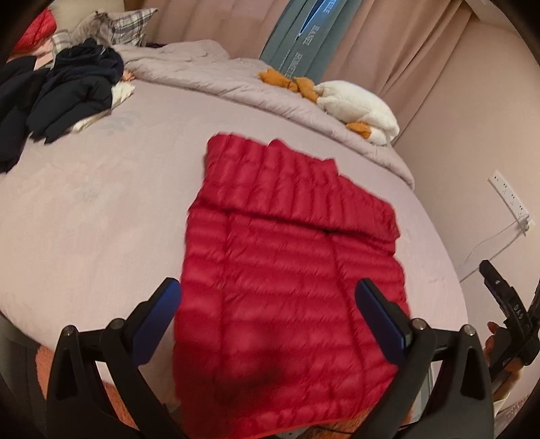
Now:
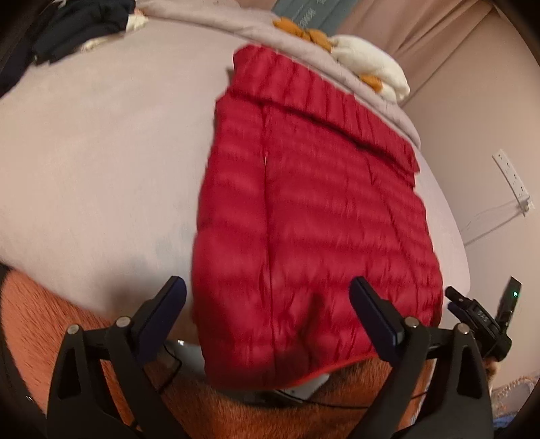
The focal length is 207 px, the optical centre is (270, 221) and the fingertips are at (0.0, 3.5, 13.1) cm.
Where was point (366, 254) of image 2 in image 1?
[309, 354]
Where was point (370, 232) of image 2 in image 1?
[316, 334]
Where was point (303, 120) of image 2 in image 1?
[268, 222]
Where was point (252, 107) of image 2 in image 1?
[219, 217]
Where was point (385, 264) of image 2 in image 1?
[329, 359]
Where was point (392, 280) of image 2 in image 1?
[335, 370]
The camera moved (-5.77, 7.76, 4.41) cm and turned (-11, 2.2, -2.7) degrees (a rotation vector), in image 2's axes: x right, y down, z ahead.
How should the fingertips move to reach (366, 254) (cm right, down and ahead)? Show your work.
Same point in image 1: (309, 354)
Lens distortion: large, but it mostly cancels out here
Corrected for the turn = (309, 354) rotated by (11, -2.2, 2.7) degrees = (293, 304)
Parallax in x = 293 - 366 = -73 px
Pixels from centre = 293 - 270 = 23 px
Depth = (focal length * move right - pixels from centre * move ahead) / parallax = (207 * (-5.77) - 23 * 4.41) / (-73) = (-1194.39 - 101.43) / (-73) = -1295.82 / (-73) = 17.8 cm
Right of the camera: about 9.1 cm
Down from the camera: about 3.1 cm
From the fingertips = (right, down, depth) - fingertips = (9.1, 3.1, 17.8) - (0.0, 3.5, 13.1) = (9.1, -0.4, 4.7) cm
Would closing now pinch that exact spot? no
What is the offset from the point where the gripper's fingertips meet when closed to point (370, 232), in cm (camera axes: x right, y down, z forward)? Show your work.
Same point in image 1: (316, 334)
Lens distortion: large, but it mostly cancels out here
Corrected for the turn = (316, 334) rotated by (11, -2.2, 2.7) degrees = (300, 288)
Parallax in x = 300 - 370 = -70 px
Pixels from centre = 300 - 270 = 30 px
Depth = (focal length * move right - pixels from centre * move ahead) / parallax = (207 * (-5.77) - 30 * 4.41) / (-70) = (-1194.39 - 132.3) / (-70) = -1326.69 / (-70) = 19.0 cm
Right of the camera: about 10.0 cm
Down from the camera: about 1.1 cm
From the fingertips = (right, down, depth) - fingertips = (10.0, 1.1, 19.0) - (0.0, 3.5, 13.1) = (10.0, -2.4, 5.9) cm
Would closing now pinch that exact spot? no
